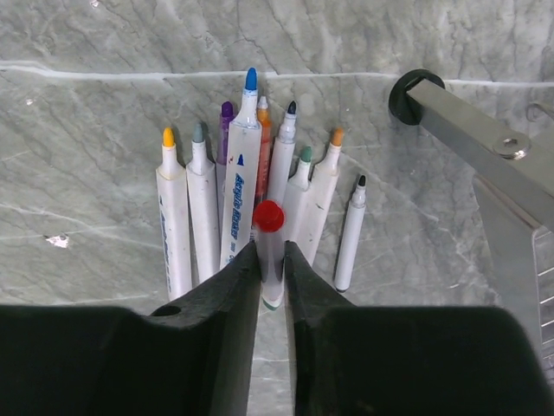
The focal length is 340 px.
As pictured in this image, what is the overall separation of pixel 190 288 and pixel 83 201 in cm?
7.1

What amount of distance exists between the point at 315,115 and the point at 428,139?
62 millimetres

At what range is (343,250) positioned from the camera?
0.659 ft

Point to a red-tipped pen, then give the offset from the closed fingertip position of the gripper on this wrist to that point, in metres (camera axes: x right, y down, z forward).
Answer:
[269,217], offset (0.001, -0.015, -0.044)

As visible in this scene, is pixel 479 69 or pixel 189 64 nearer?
pixel 189 64

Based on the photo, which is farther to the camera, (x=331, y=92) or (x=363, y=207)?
(x=363, y=207)

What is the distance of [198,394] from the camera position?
0.195 feet

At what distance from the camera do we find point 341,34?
13.1cm

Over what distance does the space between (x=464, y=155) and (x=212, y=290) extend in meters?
0.100

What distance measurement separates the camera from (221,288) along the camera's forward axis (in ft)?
0.302

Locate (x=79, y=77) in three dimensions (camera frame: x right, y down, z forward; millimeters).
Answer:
(-74, -46, 121)

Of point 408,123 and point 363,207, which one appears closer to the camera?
point 408,123

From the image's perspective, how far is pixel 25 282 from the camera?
6.85 inches

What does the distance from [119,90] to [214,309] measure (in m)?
0.096

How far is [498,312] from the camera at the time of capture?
3.5 cm

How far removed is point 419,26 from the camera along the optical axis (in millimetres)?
135

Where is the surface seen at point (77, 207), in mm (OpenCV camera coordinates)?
(-94, 1, 154)

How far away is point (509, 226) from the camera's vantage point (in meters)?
0.117
